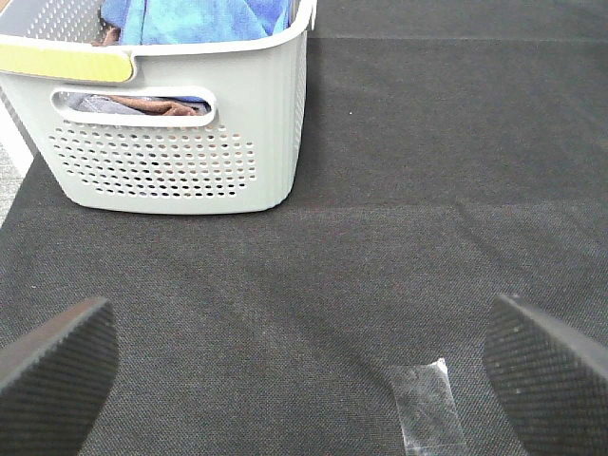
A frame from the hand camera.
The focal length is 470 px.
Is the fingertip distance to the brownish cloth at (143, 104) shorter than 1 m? yes
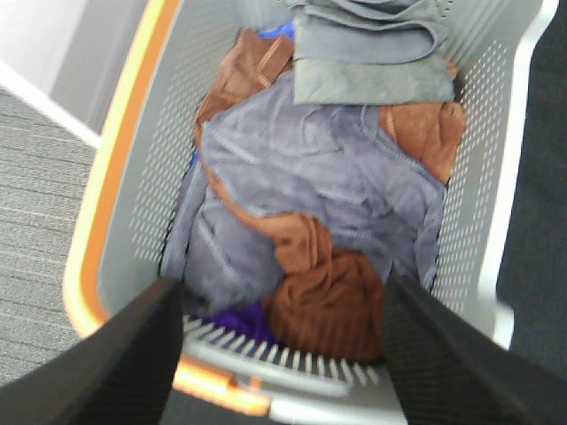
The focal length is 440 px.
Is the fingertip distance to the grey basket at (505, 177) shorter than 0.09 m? no
